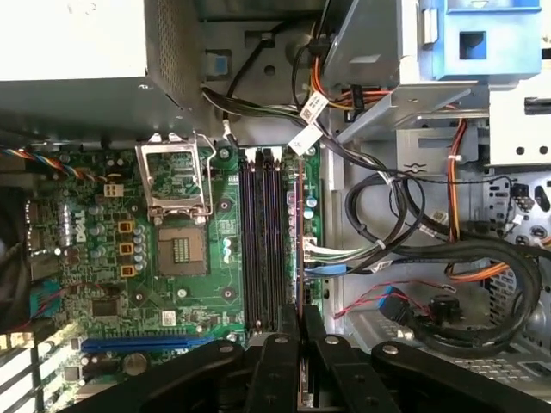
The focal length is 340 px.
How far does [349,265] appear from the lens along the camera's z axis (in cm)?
28.7

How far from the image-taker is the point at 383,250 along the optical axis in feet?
0.80

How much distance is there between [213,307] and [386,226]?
0.17 m

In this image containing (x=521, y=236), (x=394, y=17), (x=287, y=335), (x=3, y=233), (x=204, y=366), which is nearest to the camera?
(x=204, y=366)

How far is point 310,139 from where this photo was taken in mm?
256

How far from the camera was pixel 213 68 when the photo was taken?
28.8 cm

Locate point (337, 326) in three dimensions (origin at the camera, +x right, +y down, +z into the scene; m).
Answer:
(0.055, 0.103, 0.301)

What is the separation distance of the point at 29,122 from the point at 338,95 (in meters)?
0.21

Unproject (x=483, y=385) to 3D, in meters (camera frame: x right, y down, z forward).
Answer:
(0.053, 0.045, 0.086)

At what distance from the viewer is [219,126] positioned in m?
0.29

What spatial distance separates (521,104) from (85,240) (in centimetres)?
30.6

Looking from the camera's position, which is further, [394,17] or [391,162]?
[391,162]

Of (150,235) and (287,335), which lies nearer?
(287,335)

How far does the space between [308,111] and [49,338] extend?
284mm

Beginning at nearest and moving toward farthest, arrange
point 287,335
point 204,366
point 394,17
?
point 204,366
point 287,335
point 394,17

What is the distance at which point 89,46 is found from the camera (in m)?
0.14

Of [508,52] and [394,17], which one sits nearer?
[508,52]

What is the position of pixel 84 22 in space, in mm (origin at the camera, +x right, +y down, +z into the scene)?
(-78, -77, 138)

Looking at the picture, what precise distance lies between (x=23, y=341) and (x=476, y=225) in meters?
0.39

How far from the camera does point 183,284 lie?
28.7 centimetres

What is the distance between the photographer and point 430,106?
6.87 inches

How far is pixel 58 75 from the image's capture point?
0.14 metres

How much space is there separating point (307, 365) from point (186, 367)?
0.05 m
